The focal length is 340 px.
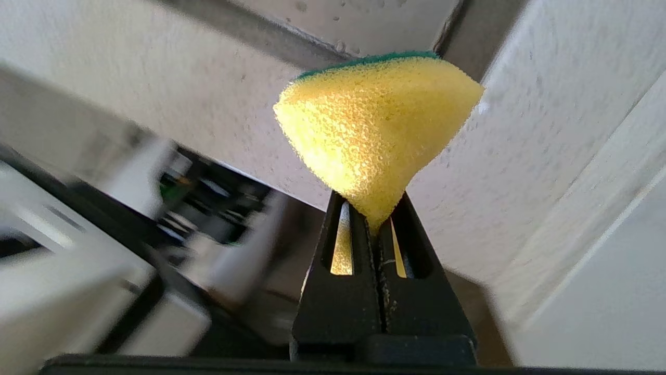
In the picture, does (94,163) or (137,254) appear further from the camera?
(94,163)

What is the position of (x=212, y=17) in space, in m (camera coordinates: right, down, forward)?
(-0.096, -0.134, 0.265)

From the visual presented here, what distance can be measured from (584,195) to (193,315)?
1.313 ft

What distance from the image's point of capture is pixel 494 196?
0.277 m

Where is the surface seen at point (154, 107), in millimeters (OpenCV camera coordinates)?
(-156, -69, 292)

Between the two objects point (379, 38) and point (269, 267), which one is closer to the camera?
point (379, 38)

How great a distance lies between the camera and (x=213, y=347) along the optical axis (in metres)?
0.386

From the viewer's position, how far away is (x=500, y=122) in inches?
10.10

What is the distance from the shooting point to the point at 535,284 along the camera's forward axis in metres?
0.256

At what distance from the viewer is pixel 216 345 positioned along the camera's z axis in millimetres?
387

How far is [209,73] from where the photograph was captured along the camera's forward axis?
275mm

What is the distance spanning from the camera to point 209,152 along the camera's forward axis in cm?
30.1

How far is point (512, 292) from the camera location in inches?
10.89

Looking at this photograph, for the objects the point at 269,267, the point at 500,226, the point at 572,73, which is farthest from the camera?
the point at 269,267

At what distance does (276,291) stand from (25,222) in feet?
3.240

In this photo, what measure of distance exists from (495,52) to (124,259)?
16.54 inches

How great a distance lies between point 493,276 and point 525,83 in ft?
0.552
